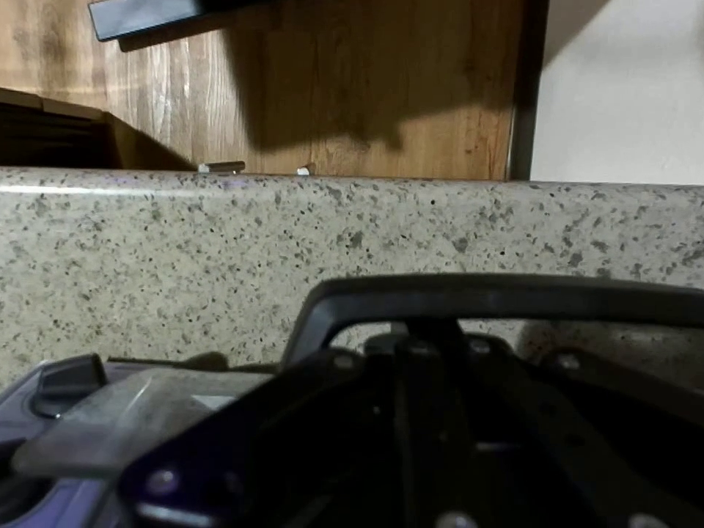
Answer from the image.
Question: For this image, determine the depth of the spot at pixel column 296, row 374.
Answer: roughly 0.114 m

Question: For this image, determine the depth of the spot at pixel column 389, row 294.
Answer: roughly 0.148 m

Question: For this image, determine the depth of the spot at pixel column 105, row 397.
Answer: roughly 0.253 m

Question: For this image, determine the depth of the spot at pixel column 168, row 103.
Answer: roughly 1.131 m

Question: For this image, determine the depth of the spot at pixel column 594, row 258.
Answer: roughly 0.337 m

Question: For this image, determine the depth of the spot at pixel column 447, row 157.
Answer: roughly 1.197 m

